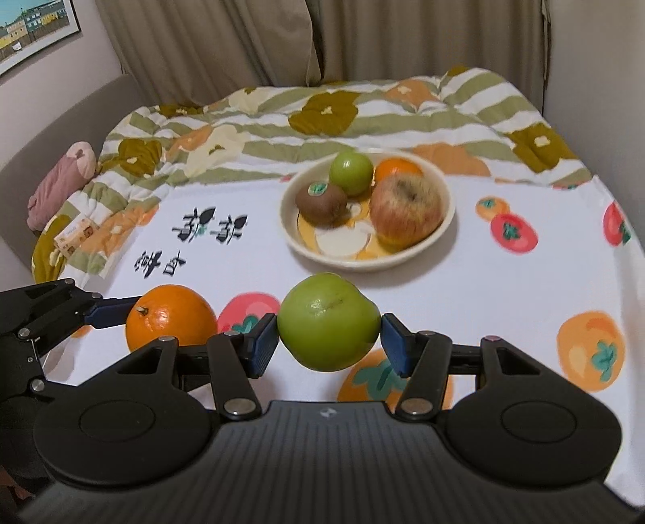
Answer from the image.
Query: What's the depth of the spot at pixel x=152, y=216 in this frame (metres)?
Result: 0.450 m.
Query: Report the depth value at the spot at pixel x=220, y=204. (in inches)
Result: 16.9 in.
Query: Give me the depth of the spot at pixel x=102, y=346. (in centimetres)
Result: 28.5 cm.
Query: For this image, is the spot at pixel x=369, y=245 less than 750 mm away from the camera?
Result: Yep.
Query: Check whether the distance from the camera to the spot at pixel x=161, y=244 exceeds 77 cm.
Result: Nope.
